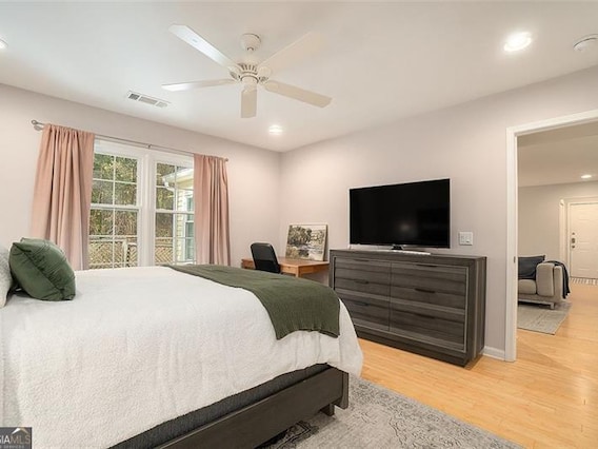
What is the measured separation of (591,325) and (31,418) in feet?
18.0

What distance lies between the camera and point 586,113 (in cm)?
247

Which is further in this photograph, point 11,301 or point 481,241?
point 481,241

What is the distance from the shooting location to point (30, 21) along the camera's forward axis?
2.05 metres

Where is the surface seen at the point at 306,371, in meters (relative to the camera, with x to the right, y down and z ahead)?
(0.04, 0.83, 1.76)

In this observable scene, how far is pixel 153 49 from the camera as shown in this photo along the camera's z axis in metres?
2.33

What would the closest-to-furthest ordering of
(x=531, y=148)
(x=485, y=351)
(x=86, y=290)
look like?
(x=86, y=290)
(x=485, y=351)
(x=531, y=148)

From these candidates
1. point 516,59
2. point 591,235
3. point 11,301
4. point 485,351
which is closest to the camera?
point 11,301

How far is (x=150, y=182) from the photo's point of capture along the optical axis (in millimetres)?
3895

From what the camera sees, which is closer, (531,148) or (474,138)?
(474,138)

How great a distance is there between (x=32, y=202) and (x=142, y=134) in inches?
52.7

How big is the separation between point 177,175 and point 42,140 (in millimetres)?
1428

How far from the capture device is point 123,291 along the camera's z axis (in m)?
1.63

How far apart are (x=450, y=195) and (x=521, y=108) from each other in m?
0.98

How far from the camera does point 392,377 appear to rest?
254cm

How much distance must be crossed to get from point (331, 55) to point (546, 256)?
8541 mm

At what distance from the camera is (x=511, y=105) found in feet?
9.39

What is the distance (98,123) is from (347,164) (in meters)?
3.01

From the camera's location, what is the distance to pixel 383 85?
2837 mm

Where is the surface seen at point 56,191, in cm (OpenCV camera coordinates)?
(-242, -33, 312)

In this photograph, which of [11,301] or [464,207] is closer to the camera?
[11,301]

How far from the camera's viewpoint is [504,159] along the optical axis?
2897mm

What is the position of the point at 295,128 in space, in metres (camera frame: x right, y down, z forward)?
(-0.05, -1.26, 4.04)
